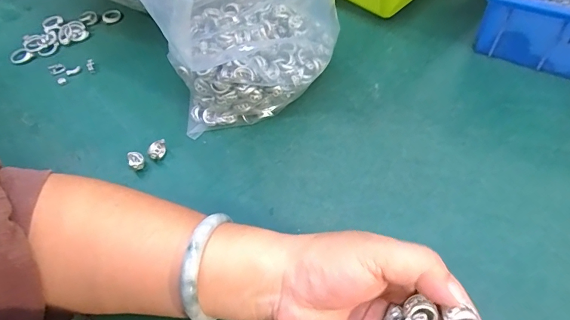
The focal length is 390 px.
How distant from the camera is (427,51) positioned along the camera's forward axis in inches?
16.79

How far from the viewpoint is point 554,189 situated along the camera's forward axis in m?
0.32

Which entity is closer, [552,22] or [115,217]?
[115,217]

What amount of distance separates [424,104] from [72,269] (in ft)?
1.07

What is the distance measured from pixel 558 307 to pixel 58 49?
53.1cm

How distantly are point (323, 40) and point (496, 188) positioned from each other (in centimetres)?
19.7

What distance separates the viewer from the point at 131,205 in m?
0.25

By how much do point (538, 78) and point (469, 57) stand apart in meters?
0.07

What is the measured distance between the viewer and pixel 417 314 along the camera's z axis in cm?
21.7

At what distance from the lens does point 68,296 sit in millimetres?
247

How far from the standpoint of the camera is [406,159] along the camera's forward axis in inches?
13.79

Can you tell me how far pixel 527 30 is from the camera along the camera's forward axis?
0.37 metres

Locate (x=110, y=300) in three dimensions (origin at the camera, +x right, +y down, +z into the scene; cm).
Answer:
(-11.1, 9.0, 25.1)

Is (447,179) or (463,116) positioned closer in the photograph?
(447,179)

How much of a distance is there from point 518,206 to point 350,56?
22.0cm

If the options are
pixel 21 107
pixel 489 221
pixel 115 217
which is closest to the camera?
pixel 115 217

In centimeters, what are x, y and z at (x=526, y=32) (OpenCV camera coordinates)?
(23.1, -12.2, 37.6)

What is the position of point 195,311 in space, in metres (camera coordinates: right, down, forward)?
(-0.052, 0.089, 0.229)

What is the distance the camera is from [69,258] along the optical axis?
23.5cm

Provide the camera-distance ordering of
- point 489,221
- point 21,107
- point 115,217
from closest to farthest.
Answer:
1. point 115,217
2. point 489,221
3. point 21,107

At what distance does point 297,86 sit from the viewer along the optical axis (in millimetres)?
348

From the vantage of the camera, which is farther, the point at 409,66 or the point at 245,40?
the point at 409,66

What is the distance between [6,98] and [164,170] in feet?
0.66
